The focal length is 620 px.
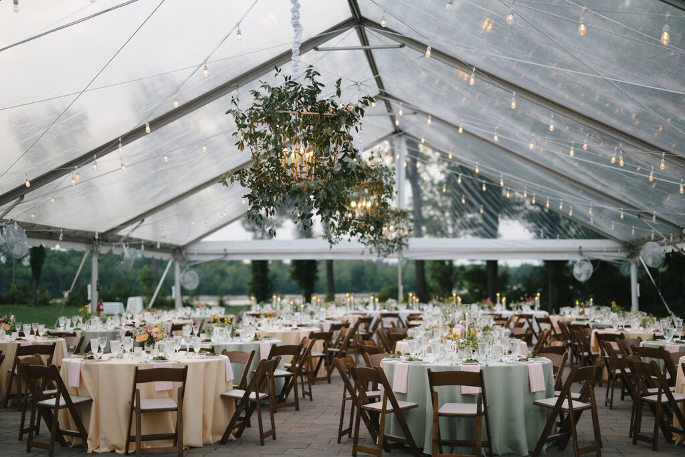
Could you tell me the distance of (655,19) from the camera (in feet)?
18.4

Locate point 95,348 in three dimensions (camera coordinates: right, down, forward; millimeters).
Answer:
(-2307, 1127, 5785)

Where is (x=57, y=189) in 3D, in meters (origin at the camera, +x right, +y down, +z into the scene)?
(-4.58, -0.63, 9.91)

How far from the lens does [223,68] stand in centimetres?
885

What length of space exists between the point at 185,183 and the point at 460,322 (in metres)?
7.19

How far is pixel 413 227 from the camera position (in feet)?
57.2

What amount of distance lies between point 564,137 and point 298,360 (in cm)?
550

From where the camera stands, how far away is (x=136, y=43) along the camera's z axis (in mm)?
7176

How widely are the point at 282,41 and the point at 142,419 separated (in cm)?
580

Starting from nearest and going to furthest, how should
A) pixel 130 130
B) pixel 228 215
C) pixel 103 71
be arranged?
pixel 103 71, pixel 130 130, pixel 228 215

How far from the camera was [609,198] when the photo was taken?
1243cm

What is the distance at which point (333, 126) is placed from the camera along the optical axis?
531cm

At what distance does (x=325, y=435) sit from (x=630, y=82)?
16.5 feet

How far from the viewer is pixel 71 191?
410 inches

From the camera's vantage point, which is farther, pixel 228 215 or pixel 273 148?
pixel 228 215

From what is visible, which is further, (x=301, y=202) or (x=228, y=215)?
(x=228, y=215)

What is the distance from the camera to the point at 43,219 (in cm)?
1112

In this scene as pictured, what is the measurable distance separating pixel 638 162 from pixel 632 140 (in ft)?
3.17

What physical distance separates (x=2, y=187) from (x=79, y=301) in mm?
12246

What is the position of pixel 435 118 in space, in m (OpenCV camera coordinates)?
(1.91, -2.26, 12.71)

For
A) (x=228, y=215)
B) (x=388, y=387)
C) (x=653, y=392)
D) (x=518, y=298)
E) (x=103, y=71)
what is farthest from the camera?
(x=518, y=298)

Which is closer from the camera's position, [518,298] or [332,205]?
[332,205]

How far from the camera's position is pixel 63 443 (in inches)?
219
